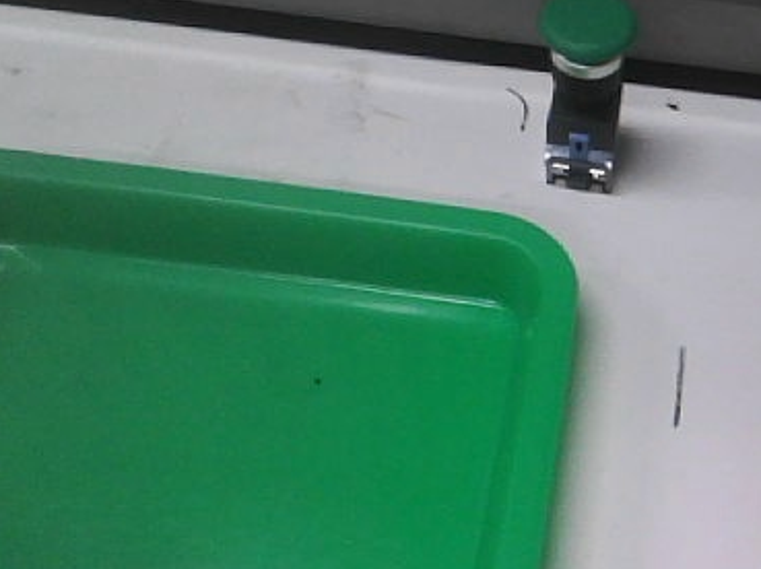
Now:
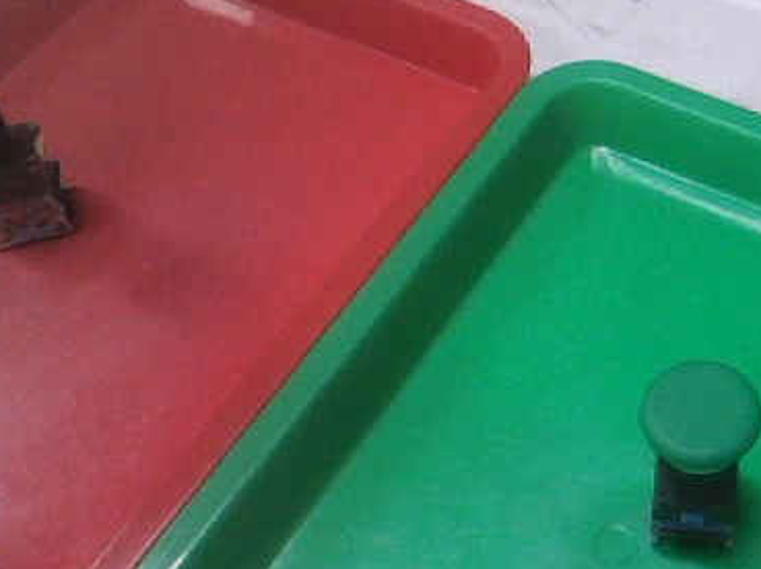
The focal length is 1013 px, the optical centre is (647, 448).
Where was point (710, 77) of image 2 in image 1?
[120, 137]
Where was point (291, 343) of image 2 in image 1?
out of view
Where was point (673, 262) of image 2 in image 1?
[114, 351]
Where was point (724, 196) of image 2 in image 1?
[162, 264]
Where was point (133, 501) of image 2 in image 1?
out of view
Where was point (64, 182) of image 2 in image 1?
out of view
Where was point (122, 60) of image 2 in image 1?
out of view
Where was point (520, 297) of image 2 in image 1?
out of view
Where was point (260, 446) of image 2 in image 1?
out of view
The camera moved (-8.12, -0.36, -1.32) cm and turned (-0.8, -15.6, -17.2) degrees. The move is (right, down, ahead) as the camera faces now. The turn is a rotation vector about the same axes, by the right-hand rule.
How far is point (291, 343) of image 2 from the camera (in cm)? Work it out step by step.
Match in image 1: out of view, so can't triangulate
Depth ≈ 38.3 cm
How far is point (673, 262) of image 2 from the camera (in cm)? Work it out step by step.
Match in image 1: (114, 351)
Lens distortion: small
Without the rotation = (114, 351) rotated by (0.8, 15.6, 17.2) degrees = (473, 245)
Parallax in x = 473 - 673 = -200 px
Pixels from centre = 473 - 647 = -174 px
Depth = (focal length · move right - pixels from centre · move ahead) / parallax = (1013 · (-8.12) - (-174) · (-1.32)) / (-200) = (-8225.56 - 229.68) / (-200) = -8455.24 / (-200) = 42.3 cm
